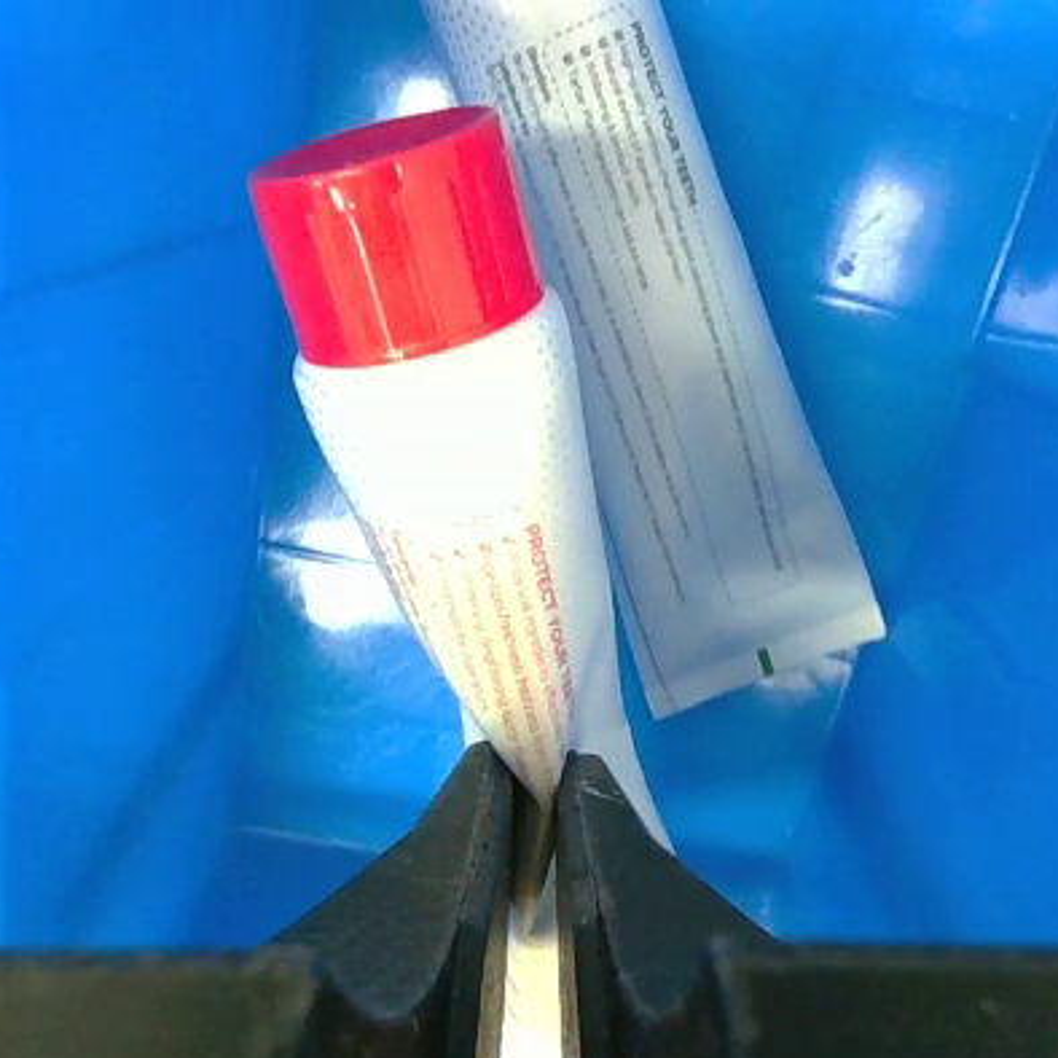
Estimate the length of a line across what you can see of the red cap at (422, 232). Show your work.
True size ~ 2.5 cm
Opposite edges: (278, 270), (523, 207)
Size in pixels = sqrt((523 - 278)**2 + (270 - 207)**2) = 253 px
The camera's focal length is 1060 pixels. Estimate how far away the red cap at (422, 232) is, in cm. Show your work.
Distance = focal length * true size / size in pixels = 1060 * 2.5 / 253 = 10.5 cm
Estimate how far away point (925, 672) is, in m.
0.193
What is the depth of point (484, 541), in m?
0.114
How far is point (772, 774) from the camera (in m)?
0.230
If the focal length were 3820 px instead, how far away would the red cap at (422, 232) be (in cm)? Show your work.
Distance = focal length * true size / size in pixels = 3820 * 2.5 / 253 = 37.7 cm
